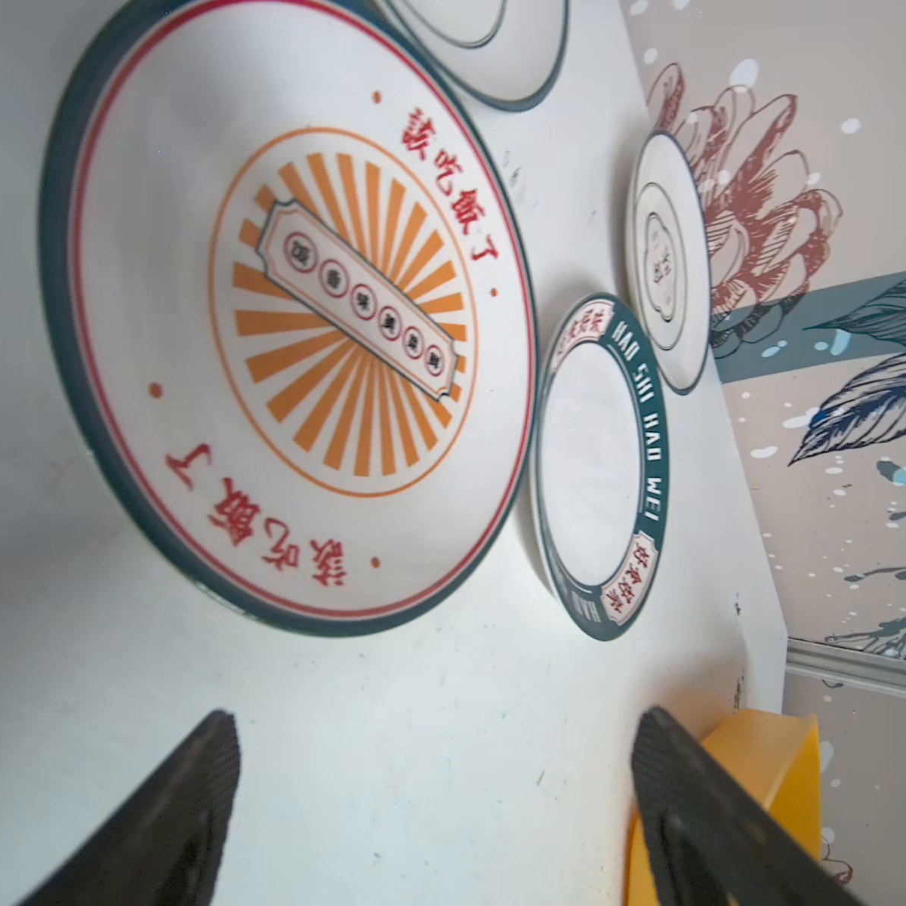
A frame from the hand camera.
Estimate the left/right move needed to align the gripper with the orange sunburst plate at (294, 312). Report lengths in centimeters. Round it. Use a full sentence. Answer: Relative to the jaws, the side-to-side position of the orange sunburst plate at (294, 312) is 4 cm to the left.
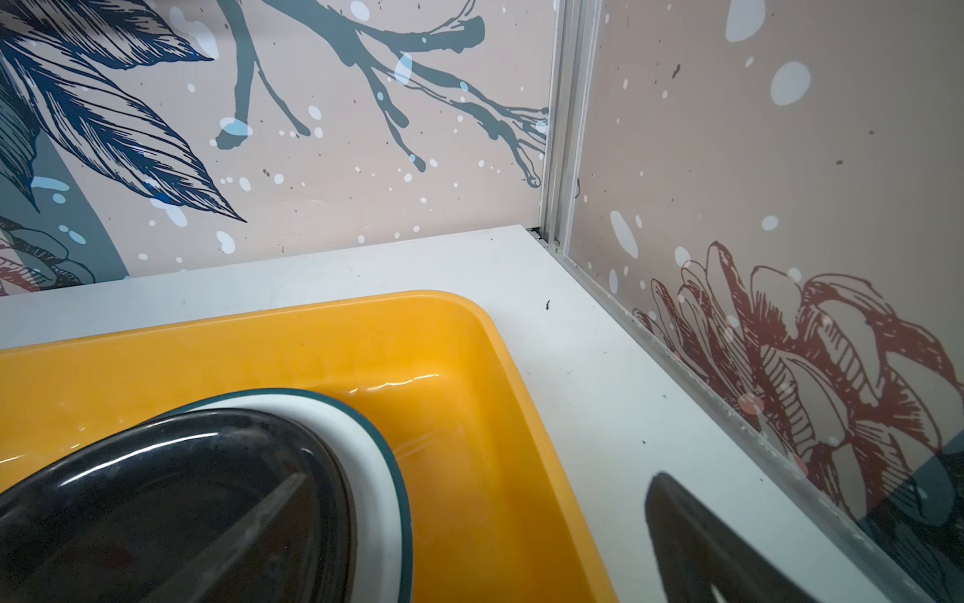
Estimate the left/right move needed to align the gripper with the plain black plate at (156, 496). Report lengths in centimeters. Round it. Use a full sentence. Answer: Relative to the jaws, the side-to-side position of the plain black plate at (156, 496) is 15 cm to the left.
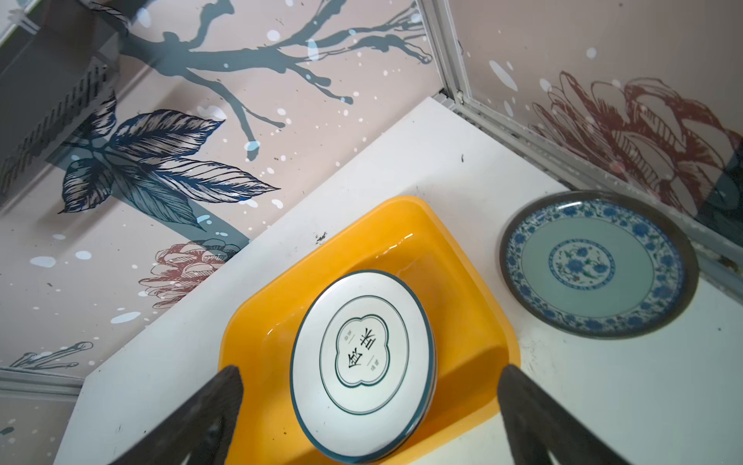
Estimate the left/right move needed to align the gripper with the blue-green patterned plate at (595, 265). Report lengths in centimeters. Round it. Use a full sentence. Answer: Relative to the jaws, the side-to-side position of the blue-green patterned plate at (595, 265) is 23 cm to the right.
